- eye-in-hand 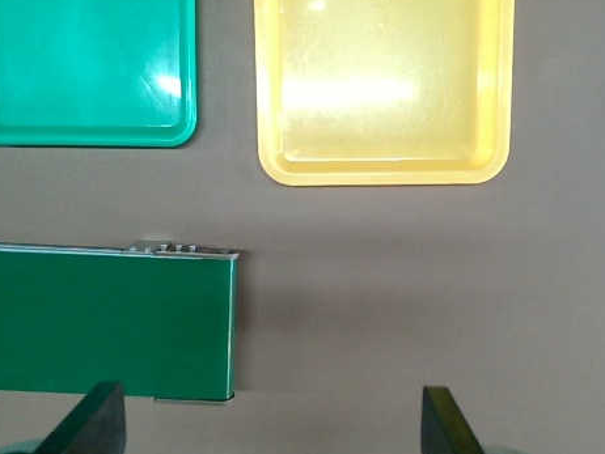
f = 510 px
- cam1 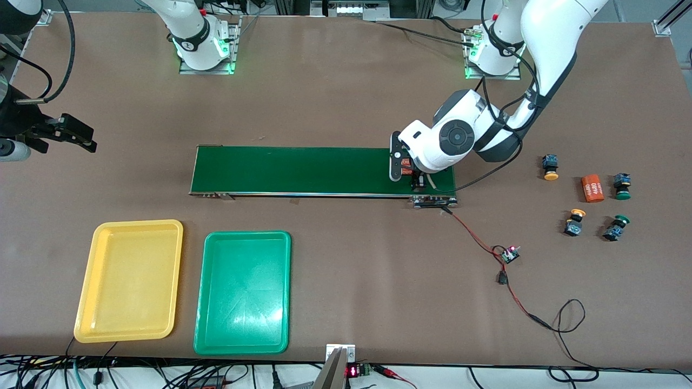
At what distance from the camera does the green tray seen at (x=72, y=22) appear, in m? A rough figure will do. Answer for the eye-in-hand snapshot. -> 0.54 meters.
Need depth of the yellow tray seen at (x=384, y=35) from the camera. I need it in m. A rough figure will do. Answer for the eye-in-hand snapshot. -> 0.53 meters.
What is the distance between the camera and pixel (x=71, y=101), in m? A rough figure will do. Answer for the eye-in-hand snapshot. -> 0.55 meters.
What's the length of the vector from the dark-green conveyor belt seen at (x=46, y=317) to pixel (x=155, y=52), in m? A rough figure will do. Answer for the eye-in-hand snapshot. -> 0.30 meters.
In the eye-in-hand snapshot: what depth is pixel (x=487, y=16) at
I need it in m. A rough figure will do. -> 0.52 meters.
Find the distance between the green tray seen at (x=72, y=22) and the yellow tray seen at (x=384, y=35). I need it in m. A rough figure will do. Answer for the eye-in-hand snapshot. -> 0.33 meters.
